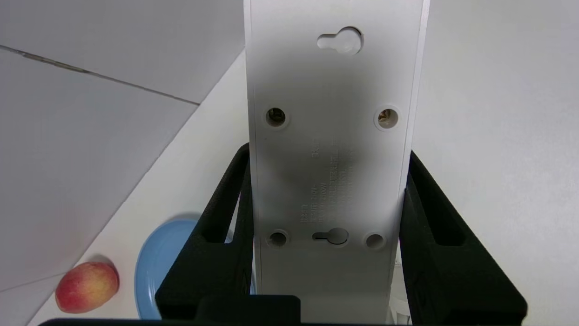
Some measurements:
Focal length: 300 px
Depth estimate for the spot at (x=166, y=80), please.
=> 36.7 cm
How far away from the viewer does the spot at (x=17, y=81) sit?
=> 26.2 cm
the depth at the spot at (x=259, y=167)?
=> 10.2 cm
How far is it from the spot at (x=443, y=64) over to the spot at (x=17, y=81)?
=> 39.7 cm
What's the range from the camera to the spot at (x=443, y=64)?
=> 30.9 cm
